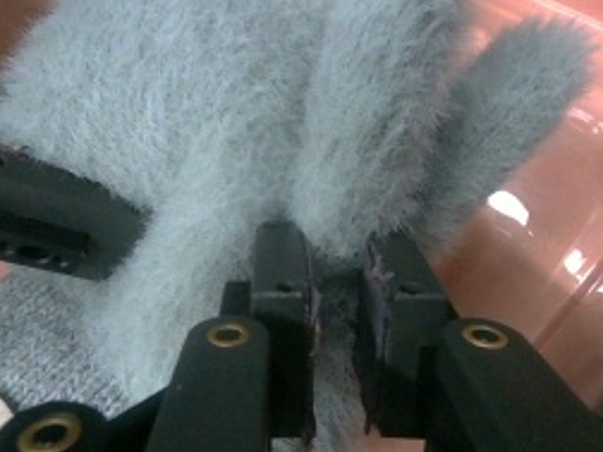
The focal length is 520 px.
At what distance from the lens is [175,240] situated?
9.5cm

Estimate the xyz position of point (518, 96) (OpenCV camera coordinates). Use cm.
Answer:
(3.9, -2.3, 9.5)

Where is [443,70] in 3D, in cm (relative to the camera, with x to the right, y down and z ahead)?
(2.4, -2.7, 9.2)

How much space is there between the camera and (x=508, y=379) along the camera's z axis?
2.41 inches

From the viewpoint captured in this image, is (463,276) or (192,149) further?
(463,276)

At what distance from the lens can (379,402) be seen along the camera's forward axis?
7.8 cm

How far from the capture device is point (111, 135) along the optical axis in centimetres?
10.1

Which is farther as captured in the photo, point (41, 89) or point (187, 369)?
point (41, 89)

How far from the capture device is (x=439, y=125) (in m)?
0.10

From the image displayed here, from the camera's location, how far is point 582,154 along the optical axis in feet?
0.53

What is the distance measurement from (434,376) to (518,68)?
0.06m

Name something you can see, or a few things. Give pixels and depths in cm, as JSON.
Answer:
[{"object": "fluffy fabric", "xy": [187, 89], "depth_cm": 10.1}]

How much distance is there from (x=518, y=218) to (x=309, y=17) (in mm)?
94

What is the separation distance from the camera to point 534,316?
14.9 centimetres

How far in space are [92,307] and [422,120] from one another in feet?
0.27

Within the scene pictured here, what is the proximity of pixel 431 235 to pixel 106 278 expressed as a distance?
0.07 m

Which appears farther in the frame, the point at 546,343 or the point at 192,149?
the point at 546,343

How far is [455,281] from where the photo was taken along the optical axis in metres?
0.16
